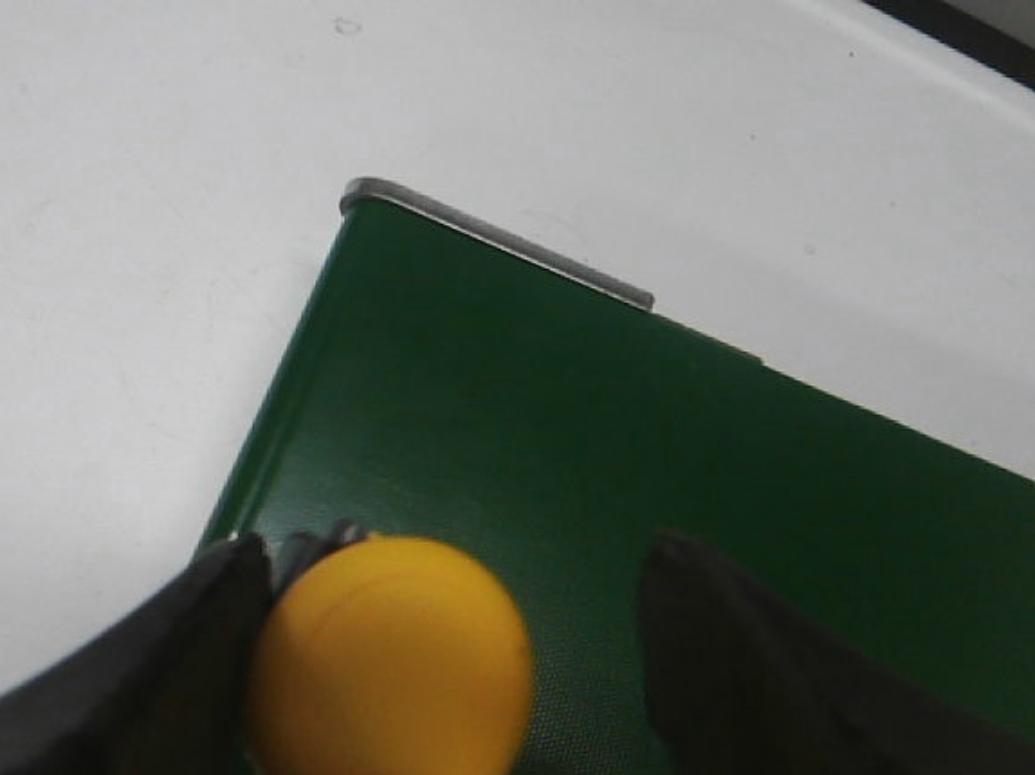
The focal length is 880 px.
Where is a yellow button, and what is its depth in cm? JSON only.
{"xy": [392, 680], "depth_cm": 10.7}
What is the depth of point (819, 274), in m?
0.32
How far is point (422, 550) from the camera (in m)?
0.12
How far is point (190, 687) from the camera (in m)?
0.09
